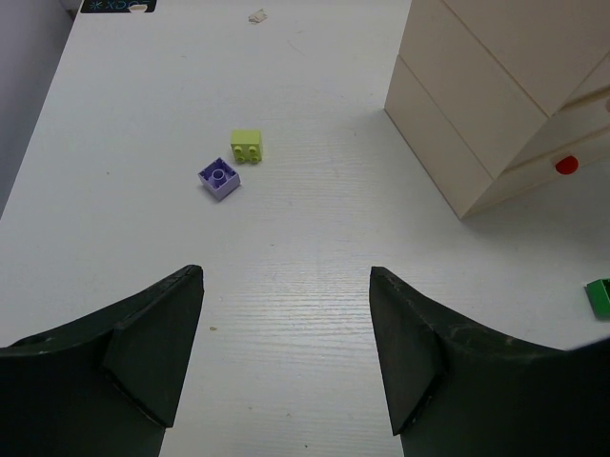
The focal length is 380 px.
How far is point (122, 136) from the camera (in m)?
0.454
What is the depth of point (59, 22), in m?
0.577
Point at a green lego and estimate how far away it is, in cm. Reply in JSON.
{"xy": [598, 289], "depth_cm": 35.0}
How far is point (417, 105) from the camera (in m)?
0.378
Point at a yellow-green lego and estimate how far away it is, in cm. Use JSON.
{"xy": [246, 142], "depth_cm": 41.0}
